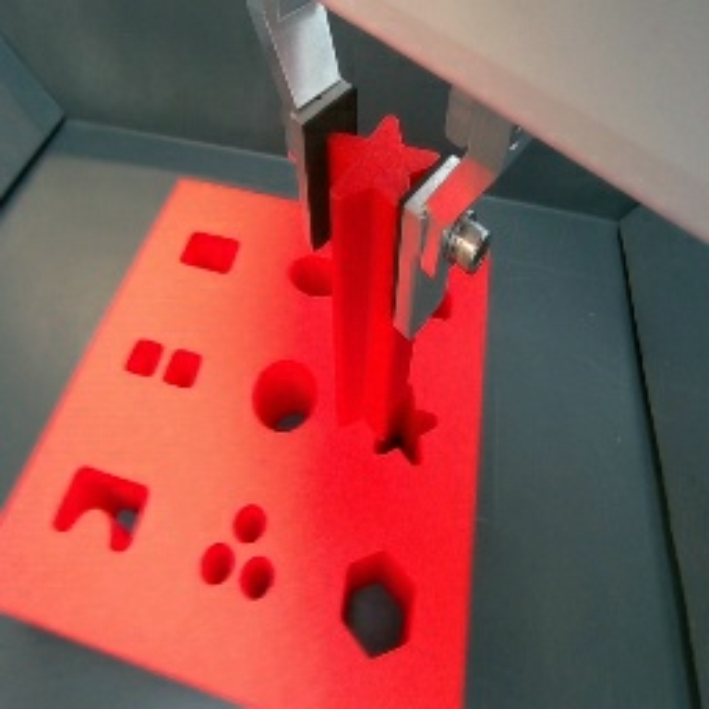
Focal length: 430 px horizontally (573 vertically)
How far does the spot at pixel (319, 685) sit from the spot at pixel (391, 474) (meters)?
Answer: Approximately 0.080 meters.
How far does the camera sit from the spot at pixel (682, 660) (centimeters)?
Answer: Around 23.5 centimeters.
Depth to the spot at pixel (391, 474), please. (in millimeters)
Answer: The camera is 225 millimeters from the spot at pixel (391, 474).
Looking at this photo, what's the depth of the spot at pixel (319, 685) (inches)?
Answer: Around 7.2 inches.
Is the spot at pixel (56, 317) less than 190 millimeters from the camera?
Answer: No
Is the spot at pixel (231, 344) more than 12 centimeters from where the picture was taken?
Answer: Yes
